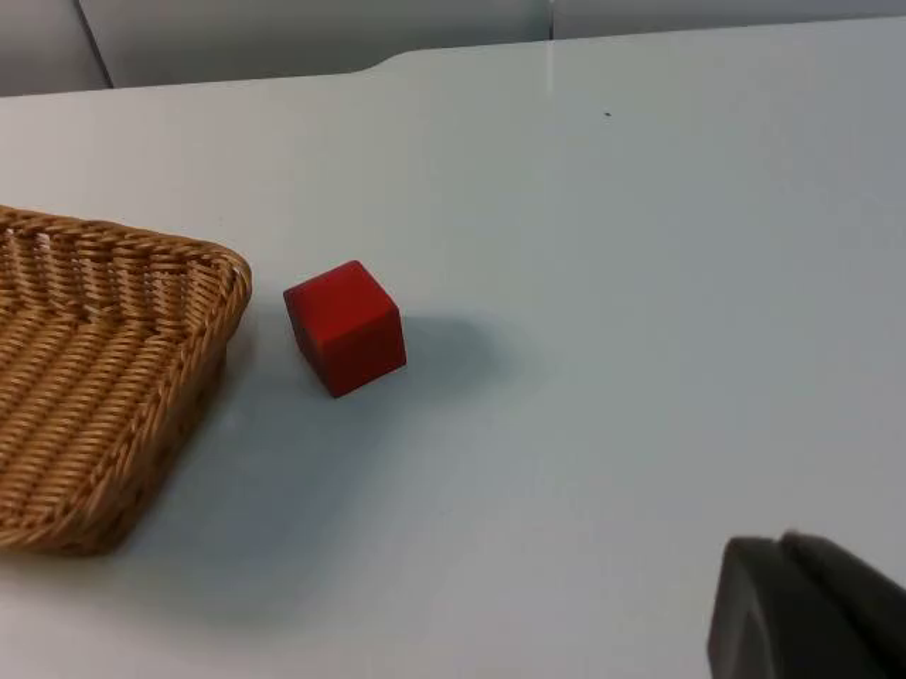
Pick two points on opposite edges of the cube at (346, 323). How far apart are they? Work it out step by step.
Real span ≈ 6.9 cm
Edges: (322, 273), (374, 380)
Apparent span = √((374 - 322)² + (380 - 273)²) = 119 px
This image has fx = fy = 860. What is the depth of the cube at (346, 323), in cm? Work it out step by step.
Depth = focal length · real span / apparent span = 860 · 6.9 / 119 = 49.9 cm
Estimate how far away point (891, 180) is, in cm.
60.2
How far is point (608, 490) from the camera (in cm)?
45.0
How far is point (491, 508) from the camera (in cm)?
44.7
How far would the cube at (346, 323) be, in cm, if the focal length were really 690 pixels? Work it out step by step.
Depth = focal length · real span / apparent span = 690 · 6.9 / 119 = 40.0 cm
